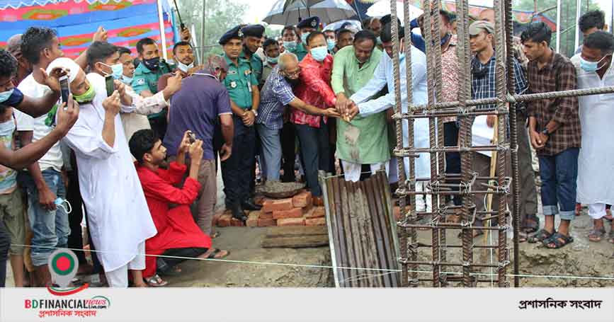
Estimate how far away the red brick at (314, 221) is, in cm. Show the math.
Opposite edges: (304, 222), (325, 220)
Actual span: about 18.4 cm
Apparent span = sqrt((325 - 304)^2 + (222 - 220)^2) = 21 px
Focal length: about 560 px
Depth = focal length * actual span / apparent span = 560 * 18.4 / 21 = 490.7 cm
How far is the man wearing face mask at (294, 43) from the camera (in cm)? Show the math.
Opposite edges: (285, 27), (301, 59)
Actual span: about 38.8 cm
Apparent span = sqrt((301 - 285)^2 + (59 - 27)^2) = 36 px
Depth = focal length * actual span / apparent span = 560 * 38.8 / 36 = 603.6 cm
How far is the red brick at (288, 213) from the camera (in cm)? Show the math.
Opposite edges: (272, 214), (304, 211)
Actual span: about 28.6 cm
Apparent span = sqrt((304 - 272)^2 + (214 - 211)^2) = 32 px
Depth = focal length * actual span / apparent span = 560 * 28.6 / 32 = 500.5 cm
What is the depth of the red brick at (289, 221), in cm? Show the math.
Opposite edges: (276, 222), (304, 221)
Actual span: about 24.6 cm
Apparent span = sqrt((304 - 276)^2 + (222 - 221)^2) = 28 px
Depth = focal length * actual span / apparent span = 560 * 24.6 / 28 = 492.0 cm
